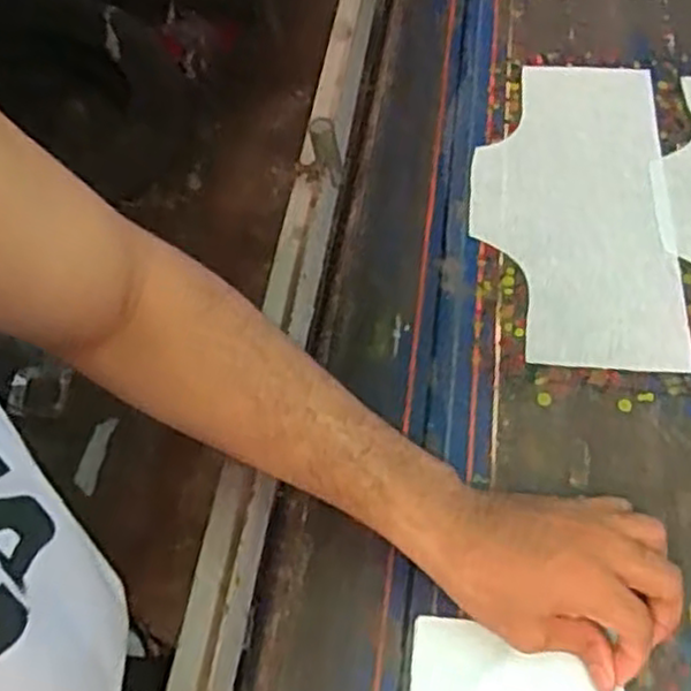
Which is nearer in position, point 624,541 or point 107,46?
point 624,541

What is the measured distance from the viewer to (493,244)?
0.622 m

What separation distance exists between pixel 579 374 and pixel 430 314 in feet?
0.390

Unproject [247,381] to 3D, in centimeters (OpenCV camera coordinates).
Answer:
(-5.2, 1.8, 44.4)

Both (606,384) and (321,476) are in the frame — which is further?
(606,384)

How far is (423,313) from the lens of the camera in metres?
0.594

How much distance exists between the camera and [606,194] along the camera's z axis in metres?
0.648

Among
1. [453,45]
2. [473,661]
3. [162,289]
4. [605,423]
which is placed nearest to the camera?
[162,289]

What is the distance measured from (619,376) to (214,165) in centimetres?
166.1

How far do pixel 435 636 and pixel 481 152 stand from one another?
0.388 m

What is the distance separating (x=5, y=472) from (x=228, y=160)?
1813 mm

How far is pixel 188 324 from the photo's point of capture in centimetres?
43.0

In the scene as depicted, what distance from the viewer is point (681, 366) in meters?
0.560

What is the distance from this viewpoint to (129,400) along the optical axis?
0.468 meters

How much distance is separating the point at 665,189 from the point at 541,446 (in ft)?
0.882

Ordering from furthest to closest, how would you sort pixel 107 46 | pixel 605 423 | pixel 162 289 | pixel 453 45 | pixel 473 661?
pixel 107 46 → pixel 453 45 → pixel 605 423 → pixel 473 661 → pixel 162 289

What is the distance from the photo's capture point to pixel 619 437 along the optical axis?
0.538m

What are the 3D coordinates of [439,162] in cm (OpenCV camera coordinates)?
(8.4, -16.3, 67.8)

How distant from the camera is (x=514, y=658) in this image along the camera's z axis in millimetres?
480

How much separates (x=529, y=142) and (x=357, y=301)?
0.731 ft

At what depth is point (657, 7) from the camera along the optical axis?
2.491 ft

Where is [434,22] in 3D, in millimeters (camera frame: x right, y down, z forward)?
(91, -333, 769)
